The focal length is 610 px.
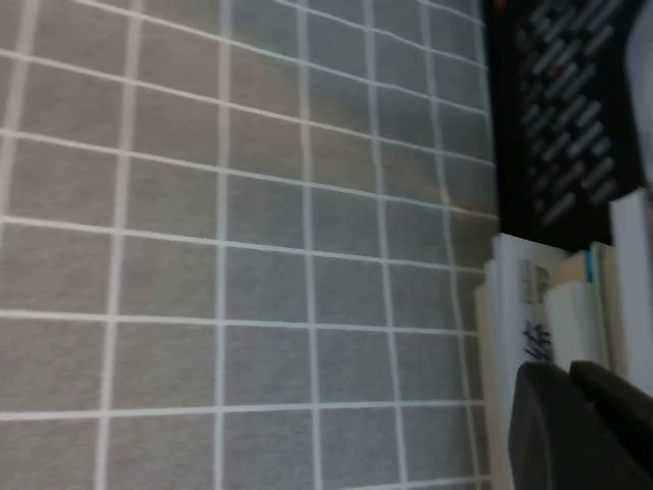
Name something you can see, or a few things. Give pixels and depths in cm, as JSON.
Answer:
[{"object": "grid cloth", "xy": [255, 255], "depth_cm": 32.4}]

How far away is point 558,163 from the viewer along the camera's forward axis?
1.229ft

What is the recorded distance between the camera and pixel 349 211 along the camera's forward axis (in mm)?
364

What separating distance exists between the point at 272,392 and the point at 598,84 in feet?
0.837

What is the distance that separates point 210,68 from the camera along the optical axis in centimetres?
35.1

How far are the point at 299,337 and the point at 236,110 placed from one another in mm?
133

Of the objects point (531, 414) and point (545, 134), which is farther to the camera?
point (545, 134)

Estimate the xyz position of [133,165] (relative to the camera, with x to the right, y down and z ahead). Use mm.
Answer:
(-94, -44, 309)

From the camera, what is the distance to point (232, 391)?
0.962ft

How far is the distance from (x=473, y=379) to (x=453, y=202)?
117mm

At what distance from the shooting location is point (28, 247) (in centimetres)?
27.2

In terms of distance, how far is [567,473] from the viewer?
0.247 feet

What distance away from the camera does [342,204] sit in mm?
363

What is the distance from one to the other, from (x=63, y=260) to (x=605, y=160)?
286 mm

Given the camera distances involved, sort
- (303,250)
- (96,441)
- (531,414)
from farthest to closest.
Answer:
(303,250) > (96,441) > (531,414)

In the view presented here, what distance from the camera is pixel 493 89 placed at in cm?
44.7

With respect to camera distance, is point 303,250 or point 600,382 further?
point 303,250

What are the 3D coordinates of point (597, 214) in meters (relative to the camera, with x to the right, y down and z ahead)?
(0.151, -0.021, 0.341)
